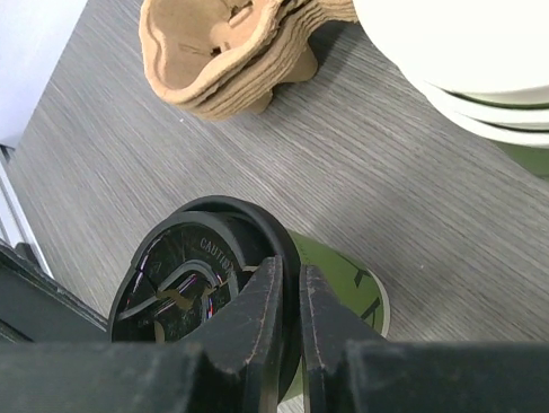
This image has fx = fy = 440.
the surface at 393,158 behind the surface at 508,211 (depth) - 0.044 m
